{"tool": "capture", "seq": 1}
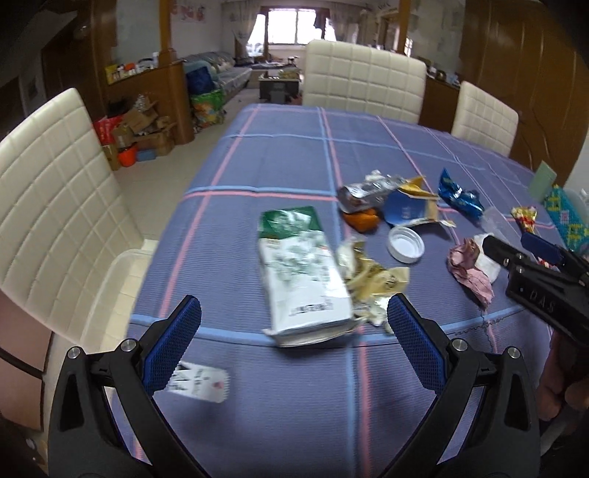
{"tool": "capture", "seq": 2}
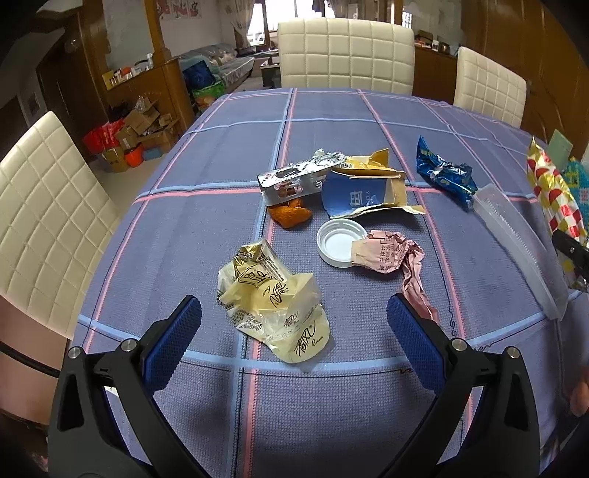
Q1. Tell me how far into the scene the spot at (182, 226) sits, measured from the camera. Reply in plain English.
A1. The depth is 8.1 inches.

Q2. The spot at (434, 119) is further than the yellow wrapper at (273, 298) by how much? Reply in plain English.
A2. By about 8.6 inches.

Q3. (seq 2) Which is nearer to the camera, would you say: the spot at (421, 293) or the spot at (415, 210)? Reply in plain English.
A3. That would be the spot at (421, 293).

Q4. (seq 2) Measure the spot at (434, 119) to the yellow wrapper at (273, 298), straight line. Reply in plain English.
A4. The distance is about 17.9 inches.

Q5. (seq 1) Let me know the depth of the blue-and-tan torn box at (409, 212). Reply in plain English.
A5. 9.6 inches or so.

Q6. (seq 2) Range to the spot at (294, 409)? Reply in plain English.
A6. Maybe 4.2 inches.

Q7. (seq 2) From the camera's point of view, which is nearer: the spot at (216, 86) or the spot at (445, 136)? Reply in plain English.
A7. The spot at (445, 136), I think.

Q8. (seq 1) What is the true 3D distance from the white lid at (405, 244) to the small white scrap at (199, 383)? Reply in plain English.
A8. Roughly 8.8 inches in a straight line.

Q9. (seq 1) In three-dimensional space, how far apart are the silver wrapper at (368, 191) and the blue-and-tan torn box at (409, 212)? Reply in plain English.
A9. ~2.9 inches

